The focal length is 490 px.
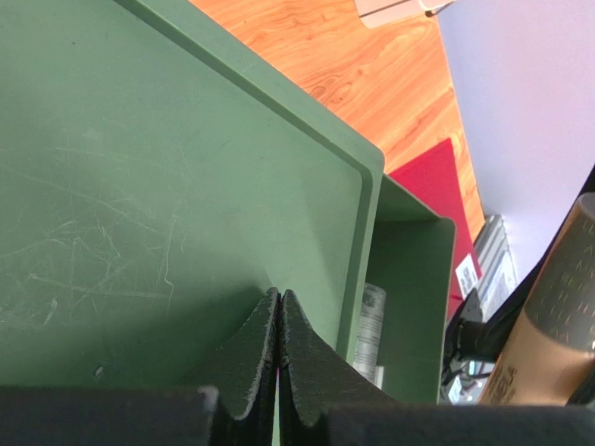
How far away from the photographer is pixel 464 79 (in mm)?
815

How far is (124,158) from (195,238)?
0.030 metres

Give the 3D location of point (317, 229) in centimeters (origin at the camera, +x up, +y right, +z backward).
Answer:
(-0.2, 0.7, -17.9)

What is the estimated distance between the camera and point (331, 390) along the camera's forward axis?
77 mm

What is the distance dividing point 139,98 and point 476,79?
2.565 ft

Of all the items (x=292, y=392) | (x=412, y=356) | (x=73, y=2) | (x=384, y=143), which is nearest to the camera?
(x=292, y=392)

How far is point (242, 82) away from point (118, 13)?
4.0 cm

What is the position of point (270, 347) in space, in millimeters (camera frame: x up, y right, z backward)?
(-26, -6, -101)

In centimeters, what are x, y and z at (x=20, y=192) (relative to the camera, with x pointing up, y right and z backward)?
(0.6, -5.9, -10.2)

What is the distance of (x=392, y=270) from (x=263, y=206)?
0.149m

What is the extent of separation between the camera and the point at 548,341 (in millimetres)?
170

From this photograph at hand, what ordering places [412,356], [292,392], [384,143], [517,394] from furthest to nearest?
1. [384,143]
2. [412,356]
3. [517,394]
4. [292,392]

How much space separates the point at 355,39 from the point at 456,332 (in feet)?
1.517

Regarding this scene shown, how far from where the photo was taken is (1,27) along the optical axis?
3.91 inches

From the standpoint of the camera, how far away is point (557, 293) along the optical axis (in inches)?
6.45

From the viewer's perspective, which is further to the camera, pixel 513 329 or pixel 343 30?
pixel 343 30

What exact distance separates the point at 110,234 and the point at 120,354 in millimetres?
30

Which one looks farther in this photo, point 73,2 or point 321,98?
point 321,98

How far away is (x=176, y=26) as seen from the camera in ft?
0.415

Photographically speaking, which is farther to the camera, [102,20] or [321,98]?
[321,98]

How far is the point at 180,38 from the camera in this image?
0.130 metres

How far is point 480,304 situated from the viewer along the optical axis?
2.782ft

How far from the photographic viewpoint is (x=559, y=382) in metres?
0.172
